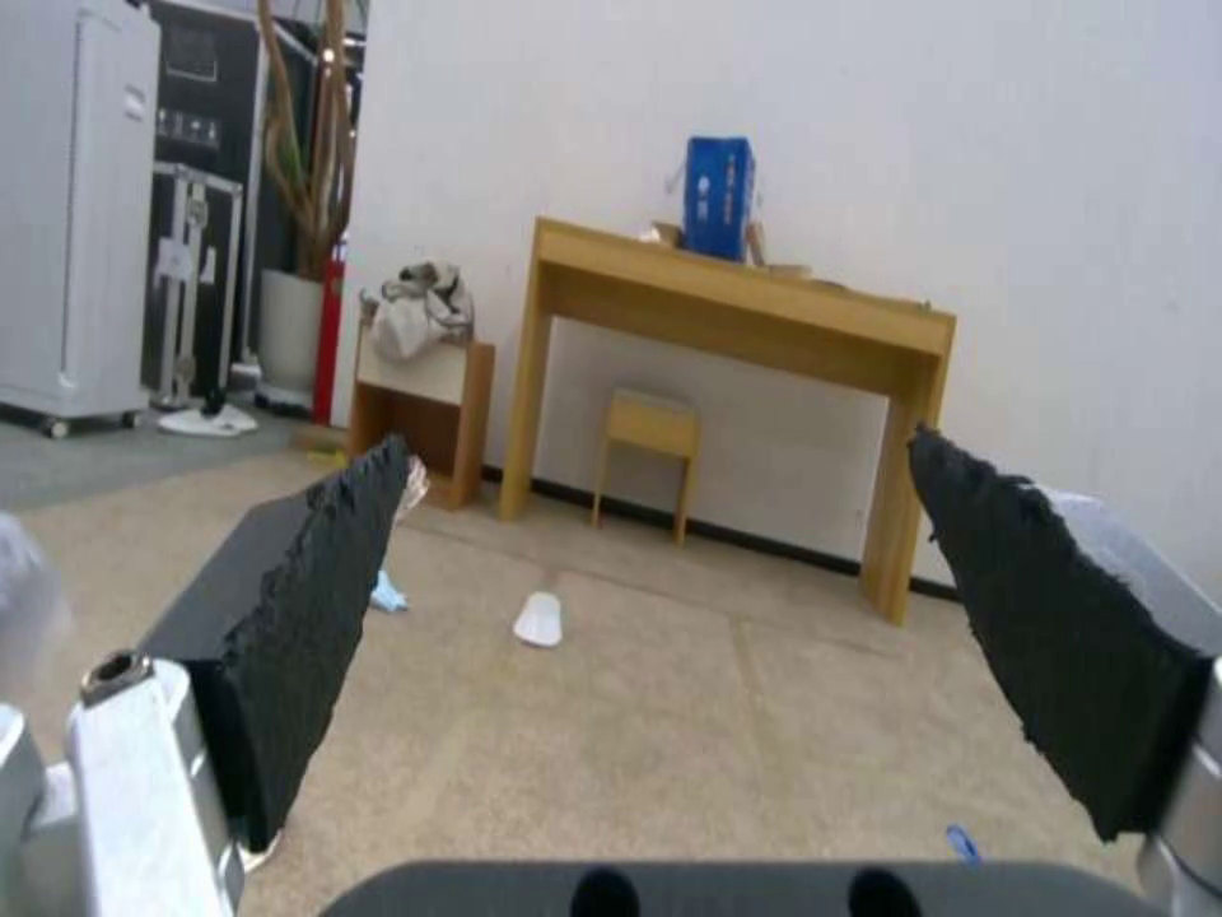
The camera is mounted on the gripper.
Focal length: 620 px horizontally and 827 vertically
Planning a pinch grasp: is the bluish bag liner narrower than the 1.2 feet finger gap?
Yes.
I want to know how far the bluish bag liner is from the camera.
I'd estimate 6.7 feet.
